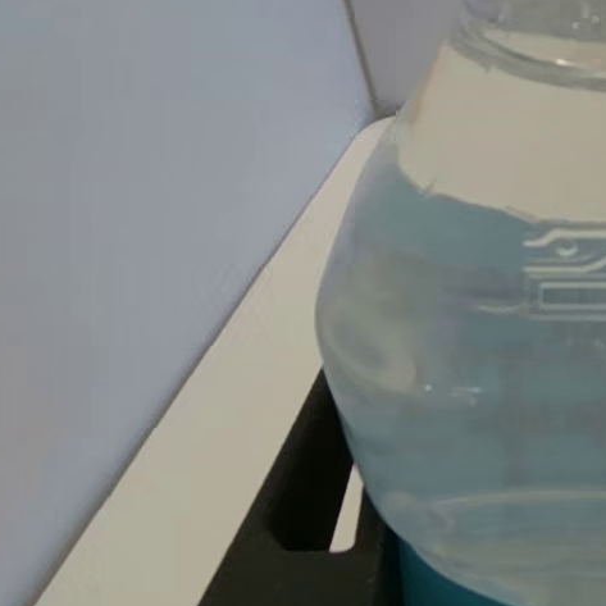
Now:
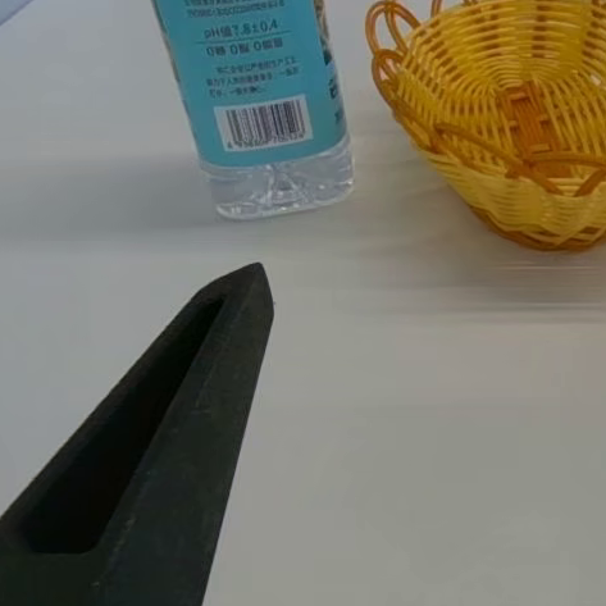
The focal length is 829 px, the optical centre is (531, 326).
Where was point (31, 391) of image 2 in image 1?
out of view
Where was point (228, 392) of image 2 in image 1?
on the gripper
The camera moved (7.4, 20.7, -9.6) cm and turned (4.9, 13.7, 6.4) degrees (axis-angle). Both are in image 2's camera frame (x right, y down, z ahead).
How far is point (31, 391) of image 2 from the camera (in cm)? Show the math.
Same point in image 1: out of view, so can't triangulate
Estimated depth ≈ 25.2 cm
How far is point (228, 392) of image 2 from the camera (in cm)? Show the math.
Same point in image 1: it moves with the camera, so can't triangulate
Estimated depth ≈ 10.1 cm
